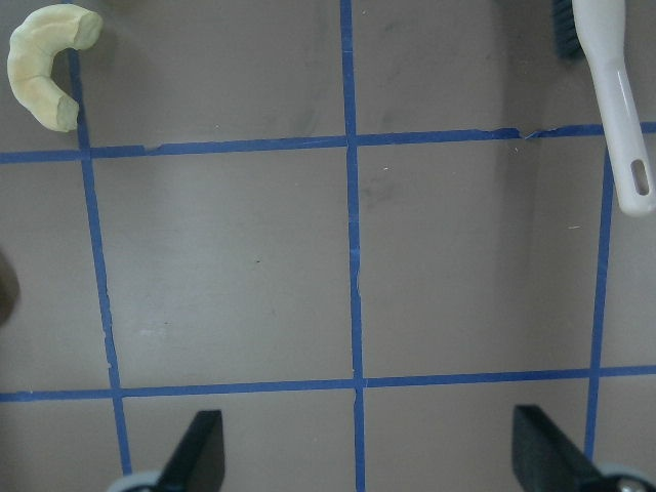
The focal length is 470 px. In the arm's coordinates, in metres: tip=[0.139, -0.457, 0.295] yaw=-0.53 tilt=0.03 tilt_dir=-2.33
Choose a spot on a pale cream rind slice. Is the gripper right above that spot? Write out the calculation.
Pale cream rind slice: at (46, 64)
Going straight down, the gripper lands at: (346, 266)
Offset right in the picture ≈ -0.256 m
Offset up in the picture ≈ 0.185 m
Picture right, in the arm's axes = (cos(yaw), sin(yaw)) = (cos(-0.53), sin(-0.53)) = (0.863, -0.506)
Picture up, in the arm's axes = (-sin(yaw), cos(yaw)) = (0.506, 0.863)
Move = offset right × picture right + offset up × picture up = -0.256 × (0.863, -0.506) + 0.185 × (0.506, 0.863) = (-0.127, 0.289) m
New position = tip + move = (0.139, -0.457) + (-0.127, 0.289) = (0.012, -0.168) m
Distance to move = √((-0.127)² + 0.289²) = 0.316 m
Lined up (within 0.02 m)? 0.316 ≥ 0.02, so no
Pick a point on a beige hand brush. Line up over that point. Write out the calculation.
Beige hand brush: at (616, 91)
Going straight down, the gripper lands at: (346, 266)
Offset right in the picture ≈ 0.209 m
Offset up in the picture ≈ 0.147 m
Picture right, in the arm's axes = (cos(yaw), sin(yaw)) = (cos(-0.53), sin(-0.53)) = (0.863, -0.506)
Picture up, in the arm's axes = (-sin(yaw), cos(yaw)) = (0.506, 0.863)
Move = offset right × picture right + offset up × picture up = 0.209 × (0.863, -0.506) + 0.147 × (0.506, 0.863) = (0.255, 0.021) m
New position = tip + move = (0.139, -0.457) + (0.255, 0.021) = (0.394, -0.436) m
Distance to move = √(0.255² + 0.021²) = 0.256 m
Lined up to begin with (within 0.02 m)? 0.256 ≥ 0.02, so no
